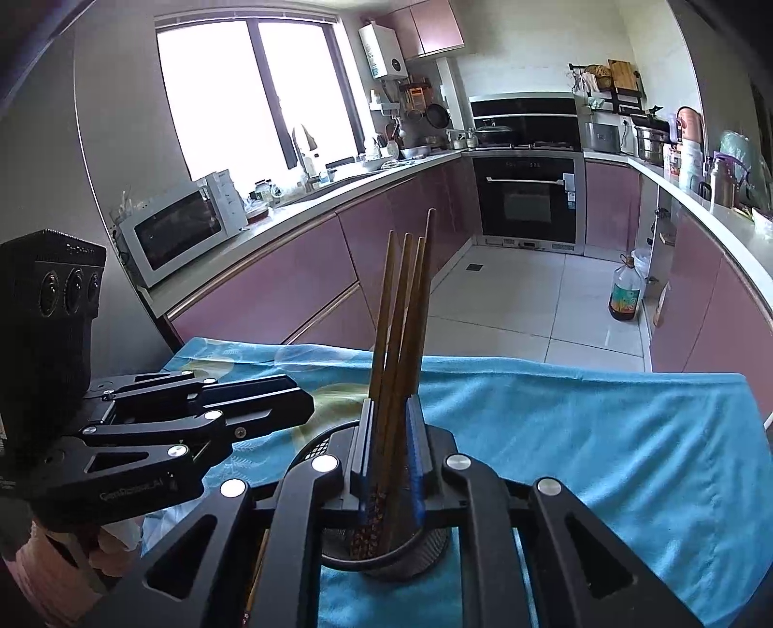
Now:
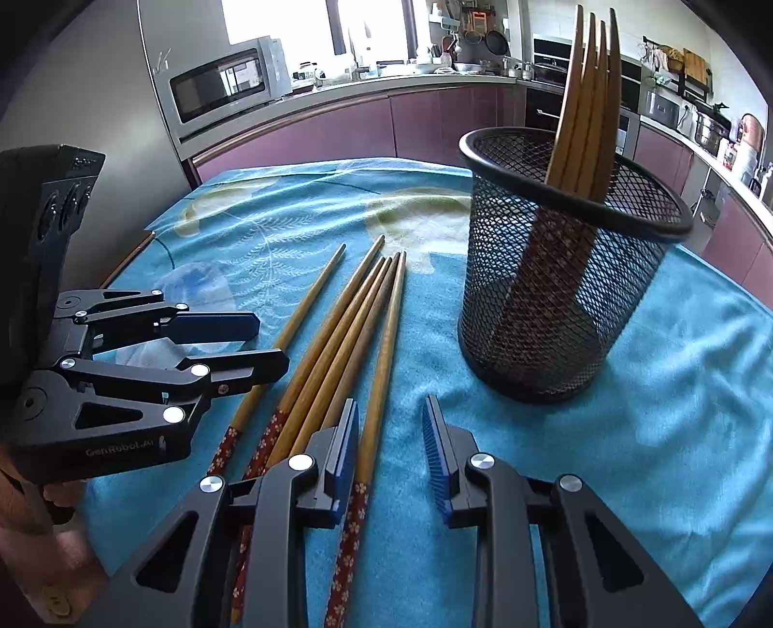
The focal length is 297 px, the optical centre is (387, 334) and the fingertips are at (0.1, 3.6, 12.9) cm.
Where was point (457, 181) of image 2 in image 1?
[361, 372]
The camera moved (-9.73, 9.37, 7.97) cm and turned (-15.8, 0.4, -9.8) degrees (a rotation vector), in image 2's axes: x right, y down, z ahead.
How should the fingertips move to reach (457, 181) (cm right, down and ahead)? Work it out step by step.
In image 1: (361, 372)
Lens distortion: too large to triangulate
Depth ≈ 25.2 cm
Right of the camera ≈ 6.7 cm
Down from the camera ≈ -14.6 cm
From the fingertips = (right, down, depth) - fingertips = (6.7, -14.6, 25.2) - (0.1, 3.6, 12.9) = (6.6, -18.2, 12.3) cm
Between the fingers? no
